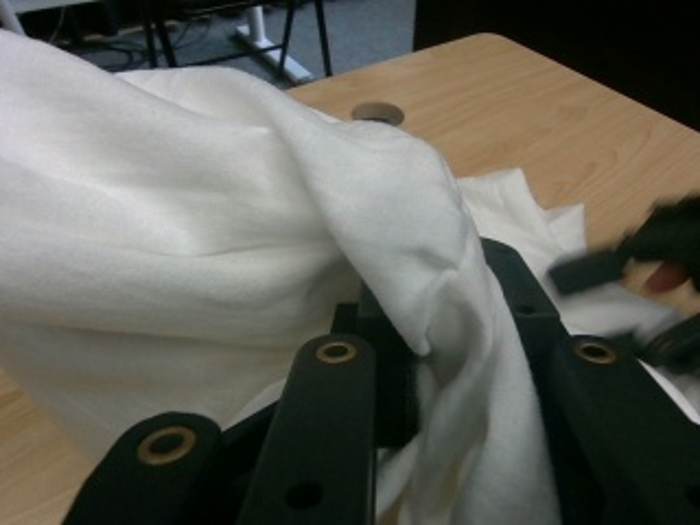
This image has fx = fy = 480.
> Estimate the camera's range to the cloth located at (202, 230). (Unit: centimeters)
13 centimetres.
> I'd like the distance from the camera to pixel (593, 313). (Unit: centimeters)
25 centimetres.
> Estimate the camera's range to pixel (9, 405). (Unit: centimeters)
25 centimetres.
